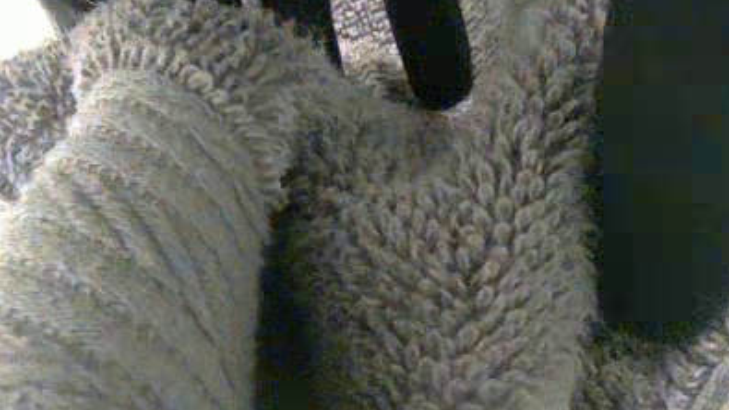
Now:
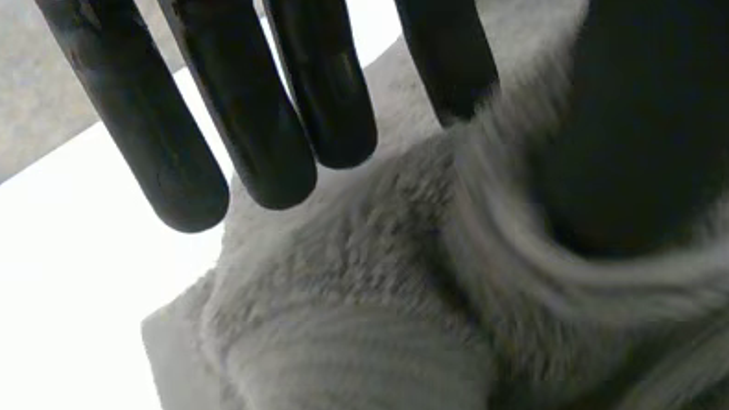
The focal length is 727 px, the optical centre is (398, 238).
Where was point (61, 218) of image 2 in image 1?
out of view
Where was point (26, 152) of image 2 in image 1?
out of view
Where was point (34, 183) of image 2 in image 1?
out of view
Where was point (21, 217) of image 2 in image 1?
out of view
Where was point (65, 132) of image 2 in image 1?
out of view
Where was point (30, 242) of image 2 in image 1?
out of view
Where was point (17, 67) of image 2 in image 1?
out of view
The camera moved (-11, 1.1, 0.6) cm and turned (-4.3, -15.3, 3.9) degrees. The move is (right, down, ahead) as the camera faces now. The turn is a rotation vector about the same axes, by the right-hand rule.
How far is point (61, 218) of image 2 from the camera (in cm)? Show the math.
Match in image 1: out of view, so can't triangulate
Depth ≈ 48.3 cm
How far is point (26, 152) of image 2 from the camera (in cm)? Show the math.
Match in image 1: out of view, so can't triangulate
Depth ≈ 63.0 cm
